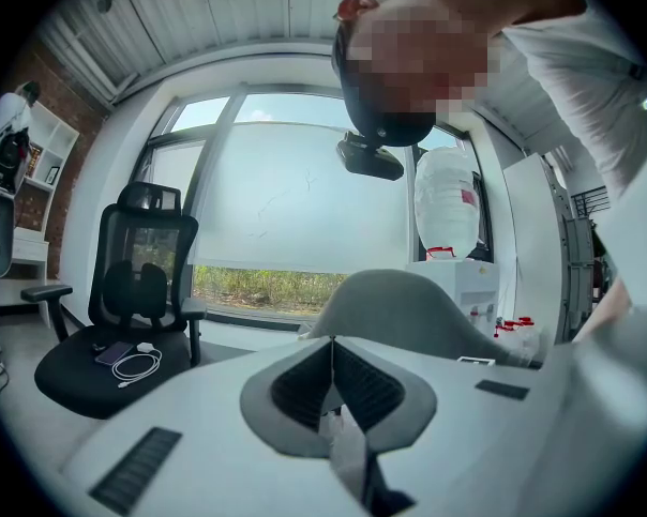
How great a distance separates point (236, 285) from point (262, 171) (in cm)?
84.7

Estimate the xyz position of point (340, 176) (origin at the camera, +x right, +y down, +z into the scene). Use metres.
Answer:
(0.121, -0.616, 1.115)

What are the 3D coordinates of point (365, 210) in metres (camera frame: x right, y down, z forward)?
(0.305, -0.349, 1.112)

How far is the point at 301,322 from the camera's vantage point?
1.00m

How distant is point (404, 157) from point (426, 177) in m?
0.87

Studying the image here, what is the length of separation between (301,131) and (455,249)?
138.1cm

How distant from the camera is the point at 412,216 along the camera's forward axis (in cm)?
109.8

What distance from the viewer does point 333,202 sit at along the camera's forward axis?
1.10 m

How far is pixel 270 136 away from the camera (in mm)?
1102

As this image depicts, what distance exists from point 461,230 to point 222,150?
5.513 feet

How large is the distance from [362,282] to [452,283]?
1.061 feet

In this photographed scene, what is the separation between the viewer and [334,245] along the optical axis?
3.548 ft

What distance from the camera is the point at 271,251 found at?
3.448ft

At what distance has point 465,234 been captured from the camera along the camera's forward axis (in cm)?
47.3

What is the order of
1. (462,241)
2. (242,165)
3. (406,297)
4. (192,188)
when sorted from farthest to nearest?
1. (242,165)
2. (192,188)
3. (462,241)
4. (406,297)

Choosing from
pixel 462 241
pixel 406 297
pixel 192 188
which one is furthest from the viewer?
pixel 192 188

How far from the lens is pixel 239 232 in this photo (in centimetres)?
104.4

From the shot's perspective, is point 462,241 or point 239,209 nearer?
point 462,241

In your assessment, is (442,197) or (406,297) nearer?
(406,297)

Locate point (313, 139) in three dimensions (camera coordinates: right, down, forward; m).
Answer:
(-0.088, -0.960, 1.122)

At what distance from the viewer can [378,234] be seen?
1.11 meters

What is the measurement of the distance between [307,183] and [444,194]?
882 millimetres

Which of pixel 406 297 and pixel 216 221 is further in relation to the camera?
pixel 216 221
